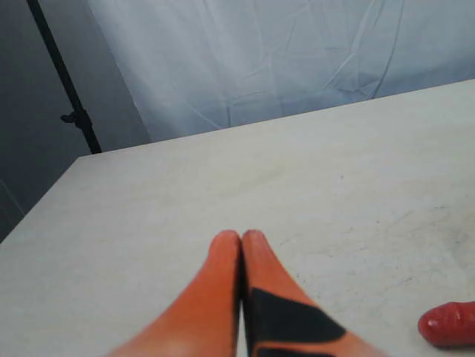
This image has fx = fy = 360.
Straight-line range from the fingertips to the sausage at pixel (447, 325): 8.4 inches.
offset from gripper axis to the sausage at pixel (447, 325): Right 5.7 inches / down 4.9 inches.
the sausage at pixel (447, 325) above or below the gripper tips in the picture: Below.
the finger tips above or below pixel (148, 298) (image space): Above.
